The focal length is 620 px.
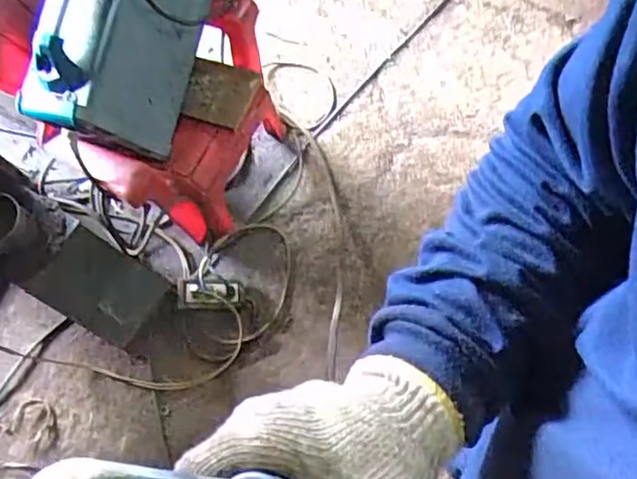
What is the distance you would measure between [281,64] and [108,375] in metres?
0.812

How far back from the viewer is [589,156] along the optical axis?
11.71 inches

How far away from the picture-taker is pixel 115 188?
1.101 m

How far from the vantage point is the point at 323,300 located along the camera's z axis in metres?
1.296

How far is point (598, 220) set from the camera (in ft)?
1.033

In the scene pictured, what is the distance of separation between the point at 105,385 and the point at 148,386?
0.093 m

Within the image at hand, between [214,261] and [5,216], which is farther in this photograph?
[214,261]

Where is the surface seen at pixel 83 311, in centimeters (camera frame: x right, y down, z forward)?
(-44.5, 13.7, 117.4)

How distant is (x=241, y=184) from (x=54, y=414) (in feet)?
2.015

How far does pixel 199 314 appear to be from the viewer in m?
1.259

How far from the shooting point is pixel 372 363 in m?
0.308

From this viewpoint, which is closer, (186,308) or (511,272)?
(511,272)

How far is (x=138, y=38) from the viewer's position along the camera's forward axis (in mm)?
1058

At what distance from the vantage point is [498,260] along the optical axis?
0.312 meters

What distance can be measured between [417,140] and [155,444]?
2.855 ft

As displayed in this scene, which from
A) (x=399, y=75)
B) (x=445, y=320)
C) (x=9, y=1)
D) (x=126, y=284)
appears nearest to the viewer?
(x=445, y=320)

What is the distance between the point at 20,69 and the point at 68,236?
30.1 cm

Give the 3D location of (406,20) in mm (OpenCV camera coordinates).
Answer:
(219, -546, 1543)

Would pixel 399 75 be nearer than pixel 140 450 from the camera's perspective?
No

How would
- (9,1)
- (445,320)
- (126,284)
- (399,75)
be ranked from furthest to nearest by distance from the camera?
(399,75), (126,284), (9,1), (445,320)

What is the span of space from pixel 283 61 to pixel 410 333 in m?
1.291

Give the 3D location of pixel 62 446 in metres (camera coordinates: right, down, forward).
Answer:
(-0.511, 0.414, 1.237)

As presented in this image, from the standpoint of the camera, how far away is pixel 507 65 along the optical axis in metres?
1.525
